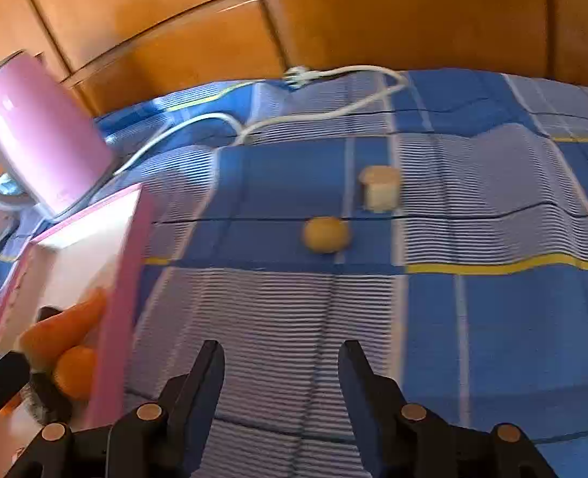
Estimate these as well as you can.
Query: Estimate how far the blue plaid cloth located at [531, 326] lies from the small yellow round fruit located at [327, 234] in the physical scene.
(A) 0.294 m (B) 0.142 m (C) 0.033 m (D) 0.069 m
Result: (B)
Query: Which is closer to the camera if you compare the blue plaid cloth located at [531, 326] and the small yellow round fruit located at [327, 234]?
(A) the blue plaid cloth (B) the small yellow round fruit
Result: (A)
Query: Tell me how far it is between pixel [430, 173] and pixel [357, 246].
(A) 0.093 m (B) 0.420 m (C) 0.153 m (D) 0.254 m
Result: (A)
